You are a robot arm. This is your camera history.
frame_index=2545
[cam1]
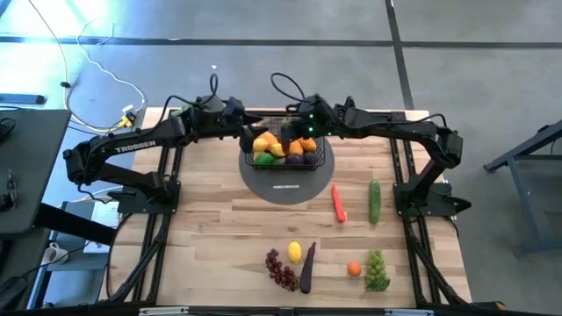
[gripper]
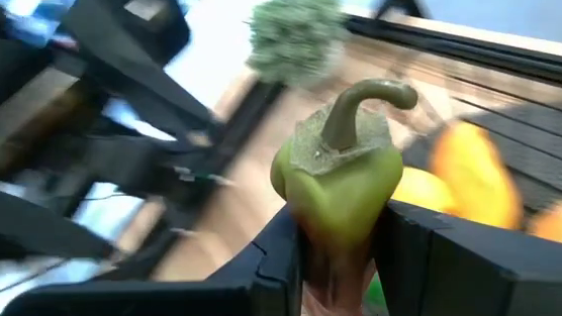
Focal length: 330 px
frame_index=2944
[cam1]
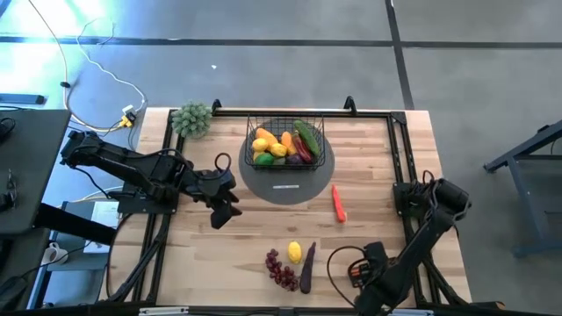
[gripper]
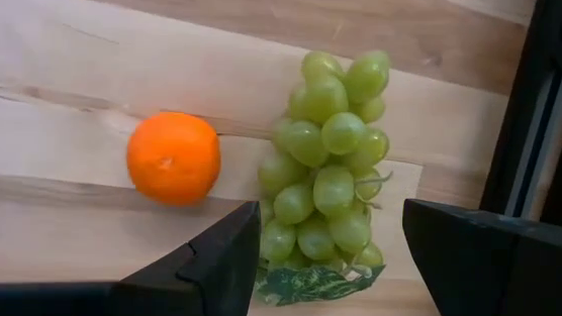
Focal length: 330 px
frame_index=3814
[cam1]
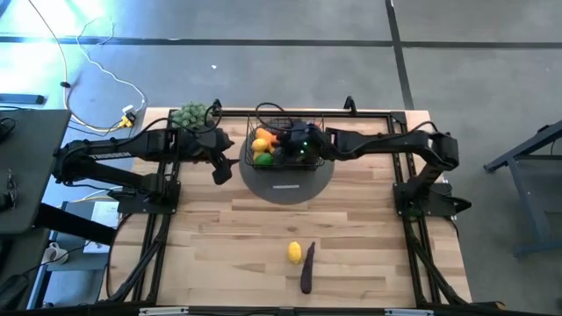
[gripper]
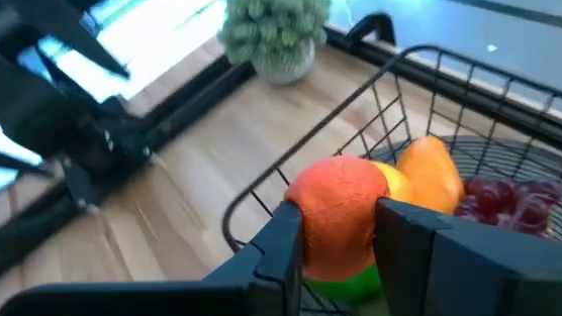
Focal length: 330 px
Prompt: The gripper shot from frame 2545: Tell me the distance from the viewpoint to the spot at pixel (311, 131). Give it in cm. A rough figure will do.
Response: around 9 cm

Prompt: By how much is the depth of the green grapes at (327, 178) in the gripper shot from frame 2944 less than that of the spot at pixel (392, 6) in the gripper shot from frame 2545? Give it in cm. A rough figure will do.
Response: 30 cm

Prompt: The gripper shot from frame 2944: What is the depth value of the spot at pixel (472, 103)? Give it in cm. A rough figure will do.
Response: around 20 cm

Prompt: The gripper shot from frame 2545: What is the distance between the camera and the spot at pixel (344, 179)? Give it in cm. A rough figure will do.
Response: around 8 cm

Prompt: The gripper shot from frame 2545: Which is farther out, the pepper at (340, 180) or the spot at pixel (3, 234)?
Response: the spot at pixel (3, 234)

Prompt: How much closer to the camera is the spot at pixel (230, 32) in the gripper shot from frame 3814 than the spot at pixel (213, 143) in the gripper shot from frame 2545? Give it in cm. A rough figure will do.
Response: 17 cm

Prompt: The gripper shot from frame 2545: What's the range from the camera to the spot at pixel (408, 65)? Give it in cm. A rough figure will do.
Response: around 42 cm

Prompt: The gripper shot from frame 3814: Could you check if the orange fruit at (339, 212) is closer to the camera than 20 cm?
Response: yep

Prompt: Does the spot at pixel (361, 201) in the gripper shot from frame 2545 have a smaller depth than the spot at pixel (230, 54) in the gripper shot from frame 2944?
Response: yep

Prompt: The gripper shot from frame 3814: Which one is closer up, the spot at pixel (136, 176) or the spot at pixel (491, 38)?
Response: the spot at pixel (136, 176)

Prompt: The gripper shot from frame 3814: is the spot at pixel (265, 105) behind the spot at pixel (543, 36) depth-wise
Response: nope

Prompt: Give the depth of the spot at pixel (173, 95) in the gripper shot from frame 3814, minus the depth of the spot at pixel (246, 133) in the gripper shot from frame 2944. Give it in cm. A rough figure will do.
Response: 37 cm

